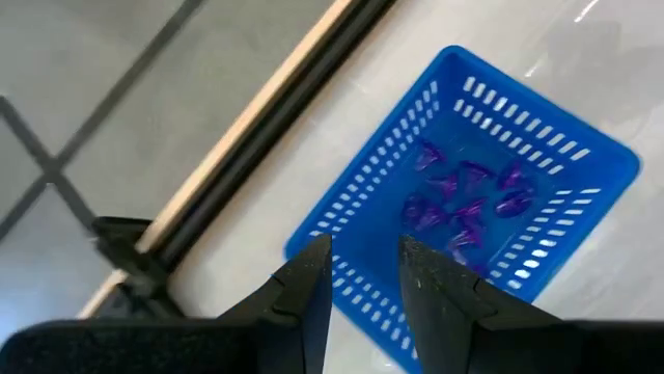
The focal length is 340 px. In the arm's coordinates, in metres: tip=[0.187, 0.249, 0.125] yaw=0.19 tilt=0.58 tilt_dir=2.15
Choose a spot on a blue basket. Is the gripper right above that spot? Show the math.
Blue basket: pixel (467, 108)
Where the gripper would land: (396, 251)
Error right in the picture ≈ 0.051 m
Error up in the picture ≈ 0.089 m
Picture right, in the arm's axes = (cos(yaw), sin(yaw)) = (cos(0.19), sin(0.19)) = (0.982, 0.189)
Picture up, in the arm's axes = (-sin(yaw), cos(yaw)) = (-0.189, 0.982)
Move = error right * picture right + error up * picture up = 0.051 * (0.982, 0.189) + 0.089 * (-0.189, 0.982) = (0.033, 0.097) m
New position = tip + move = (0.187, 0.249) + (0.033, 0.097) = (0.220, 0.346) m
Distance to move = sqrt(0.033^2 + 0.097^2) = 0.102 m
Lined up (within 0.02 m)? 0.102 >= 0.02, so no
